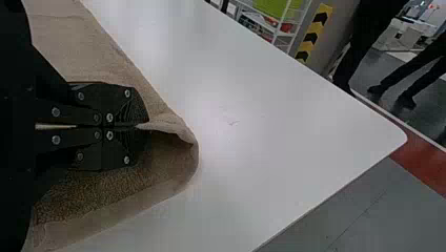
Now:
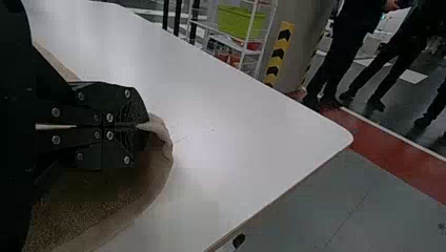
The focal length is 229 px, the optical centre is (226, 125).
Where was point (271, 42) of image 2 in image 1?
[306, 25]
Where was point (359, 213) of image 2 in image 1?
[374, 211]
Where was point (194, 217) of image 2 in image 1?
[259, 204]
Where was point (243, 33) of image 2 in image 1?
[278, 12]
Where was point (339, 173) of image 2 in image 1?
hidden
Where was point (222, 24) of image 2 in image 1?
[257, 1]
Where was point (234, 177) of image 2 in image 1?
[292, 167]
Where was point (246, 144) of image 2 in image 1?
[301, 133]
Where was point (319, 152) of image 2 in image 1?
[373, 150]
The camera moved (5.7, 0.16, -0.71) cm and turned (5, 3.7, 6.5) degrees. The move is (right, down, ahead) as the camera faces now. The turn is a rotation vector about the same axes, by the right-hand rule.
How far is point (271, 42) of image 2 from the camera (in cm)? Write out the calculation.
Match in image 1: (306, 25)
Lens distortion: small
Corrected for the turn = (306, 25) rotated by (-5, -3.7, -6.5) degrees = (277, 42)
Disparity in x = 277 - 271 = 6 px, too small to triangulate
Depth ≈ 225.0 cm
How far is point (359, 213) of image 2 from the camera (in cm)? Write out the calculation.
Match in image 1: (374, 211)
Lens distortion: small
Corrected for the turn = (374, 211) rotated by (-5, -3.7, -6.5) degrees = (368, 214)
Disparity in x = 368 - 359 = 9 px, too small to triangulate
Depth ≈ 139.1 cm
